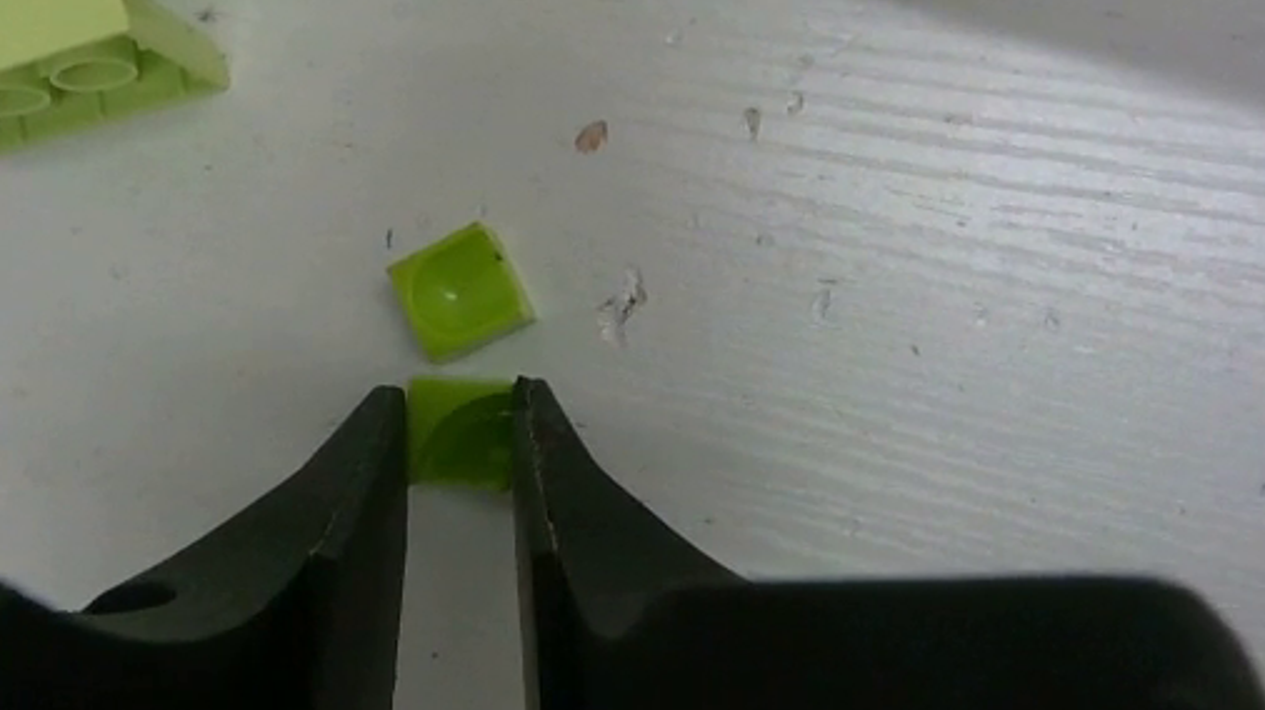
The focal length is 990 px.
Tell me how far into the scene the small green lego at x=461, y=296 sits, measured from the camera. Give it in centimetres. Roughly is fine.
15
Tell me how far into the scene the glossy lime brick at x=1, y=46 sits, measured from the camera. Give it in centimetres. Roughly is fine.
14
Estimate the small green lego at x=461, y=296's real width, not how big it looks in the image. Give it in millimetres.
17
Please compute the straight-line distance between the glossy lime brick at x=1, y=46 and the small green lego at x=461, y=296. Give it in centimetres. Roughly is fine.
8
